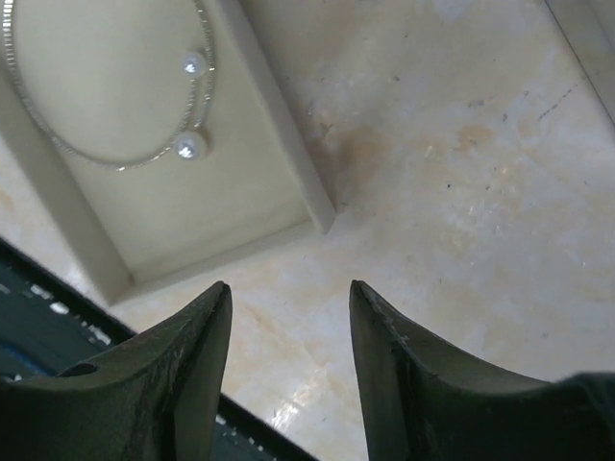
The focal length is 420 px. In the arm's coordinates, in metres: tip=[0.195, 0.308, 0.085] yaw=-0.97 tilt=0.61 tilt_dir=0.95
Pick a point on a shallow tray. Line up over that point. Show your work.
Shallow tray: pixel (273, 105)
Spot straight below the gripper: (322, 235)
Error right in the image ~ -0.021 m
Error up in the image ~ 0.063 m
Image right, in the arm's axes = (cos(yaw), sin(yaw)) = (cos(-0.97), sin(-0.97)) = (0.565, -0.825)
Image up, in the arm's axes = (-sin(yaw), cos(yaw)) = (0.825, 0.565)
Move = error right * image right + error up * image up = -0.021 * (0.565, -0.825) + 0.063 * (0.825, 0.565) = (0.040, 0.053) m
Goal = tip + move = (0.195, 0.308) + (0.040, 0.053) = (0.235, 0.361) m
Distance to move = sqrt(0.040**2 + 0.053**2) = 0.066 m
Lined up before moving (within 0.02 m)? 0.066 >= 0.02, so no
